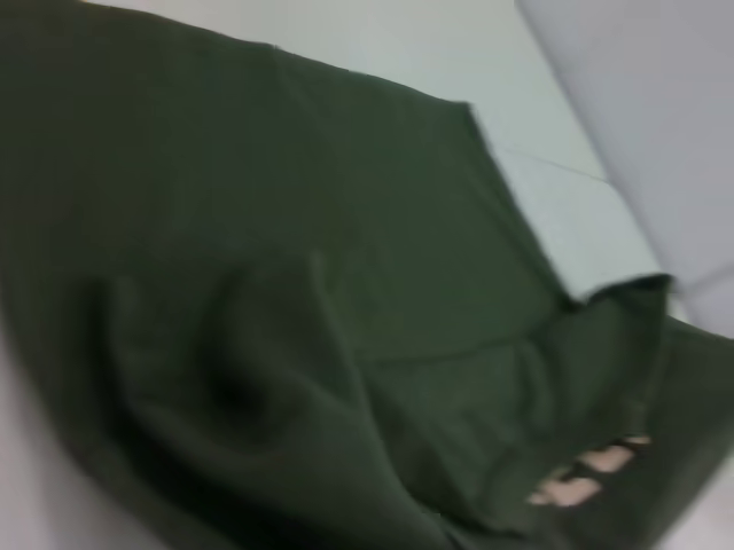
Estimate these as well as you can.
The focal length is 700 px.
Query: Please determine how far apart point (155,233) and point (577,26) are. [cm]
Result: 83.8
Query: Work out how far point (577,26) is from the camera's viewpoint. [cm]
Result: 98.0
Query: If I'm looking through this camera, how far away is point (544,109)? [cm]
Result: 85.1
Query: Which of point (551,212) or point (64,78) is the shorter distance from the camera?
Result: point (64,78)
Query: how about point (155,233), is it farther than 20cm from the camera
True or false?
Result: true
